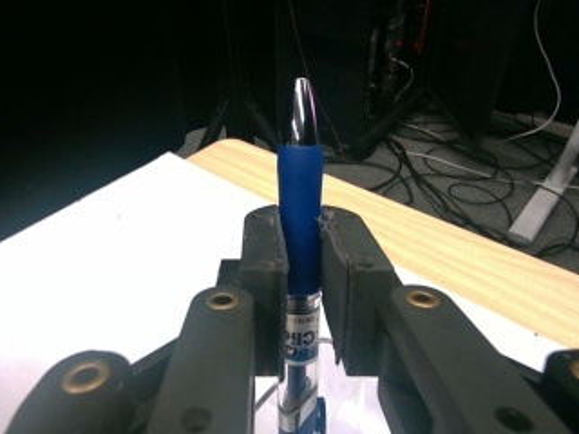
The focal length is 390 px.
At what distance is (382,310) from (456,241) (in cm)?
31.8

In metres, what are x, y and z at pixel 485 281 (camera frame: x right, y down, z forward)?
(0.158, 0.052, 0.326)

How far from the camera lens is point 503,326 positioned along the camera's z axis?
271 mm

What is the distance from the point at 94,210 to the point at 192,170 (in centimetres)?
11.0

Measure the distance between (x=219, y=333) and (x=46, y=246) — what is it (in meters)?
0.352

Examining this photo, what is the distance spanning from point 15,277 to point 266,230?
0.322m

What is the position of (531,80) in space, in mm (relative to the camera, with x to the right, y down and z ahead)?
(970, -552, 1638)

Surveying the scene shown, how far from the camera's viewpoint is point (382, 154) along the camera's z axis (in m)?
1.573

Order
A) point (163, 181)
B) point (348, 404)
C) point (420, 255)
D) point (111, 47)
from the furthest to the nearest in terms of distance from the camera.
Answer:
point (111, 47), point (163, 181), point (420, 255), point (348, 404)

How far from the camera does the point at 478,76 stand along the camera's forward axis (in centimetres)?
134.6

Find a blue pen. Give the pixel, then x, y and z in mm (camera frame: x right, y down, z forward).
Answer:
[299,235], at (2, 5, 101)

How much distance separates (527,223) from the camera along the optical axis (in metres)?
1.211

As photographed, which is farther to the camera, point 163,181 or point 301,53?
point 301,53

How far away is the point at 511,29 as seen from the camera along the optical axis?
1.147 metres

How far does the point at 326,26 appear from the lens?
4.108 feet

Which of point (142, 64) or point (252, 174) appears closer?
point (252, 174)

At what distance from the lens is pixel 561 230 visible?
48.21 inches

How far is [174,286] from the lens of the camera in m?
0.305
